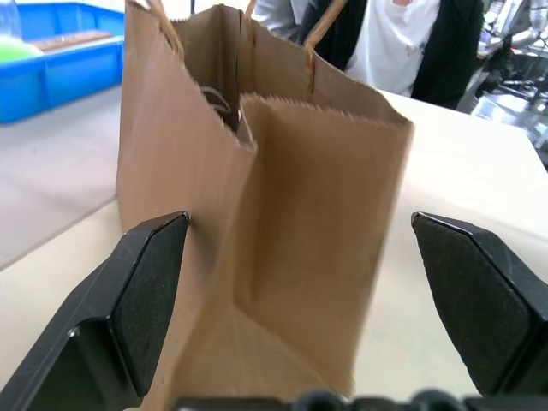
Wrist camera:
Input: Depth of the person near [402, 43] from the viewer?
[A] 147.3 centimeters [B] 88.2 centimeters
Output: B
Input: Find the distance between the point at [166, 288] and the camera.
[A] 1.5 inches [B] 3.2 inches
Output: B
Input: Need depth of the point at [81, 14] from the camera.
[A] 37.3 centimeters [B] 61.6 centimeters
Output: B
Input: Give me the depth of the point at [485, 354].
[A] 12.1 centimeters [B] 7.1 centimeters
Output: B
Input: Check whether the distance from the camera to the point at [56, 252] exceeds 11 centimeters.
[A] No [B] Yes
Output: B
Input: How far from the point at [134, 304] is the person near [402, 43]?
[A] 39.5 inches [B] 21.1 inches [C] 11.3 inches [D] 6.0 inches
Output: A
